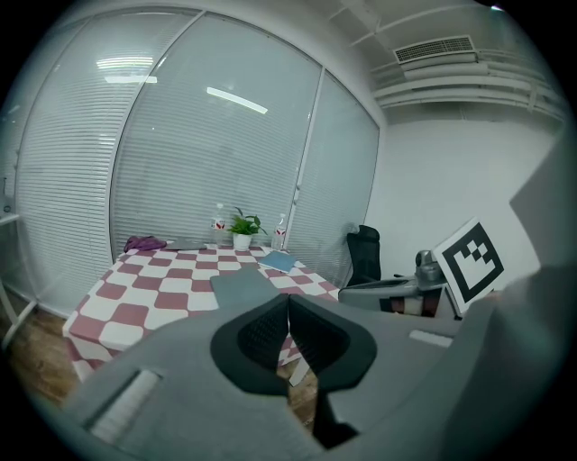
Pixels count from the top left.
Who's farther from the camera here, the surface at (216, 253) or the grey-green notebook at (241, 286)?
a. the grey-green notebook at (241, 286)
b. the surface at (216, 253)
b

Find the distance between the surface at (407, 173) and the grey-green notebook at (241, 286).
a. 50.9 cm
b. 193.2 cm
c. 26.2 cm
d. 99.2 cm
b

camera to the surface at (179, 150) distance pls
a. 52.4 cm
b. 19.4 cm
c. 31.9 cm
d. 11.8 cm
a

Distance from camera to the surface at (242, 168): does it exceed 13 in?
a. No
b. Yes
b

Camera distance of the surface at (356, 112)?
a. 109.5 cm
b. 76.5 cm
a

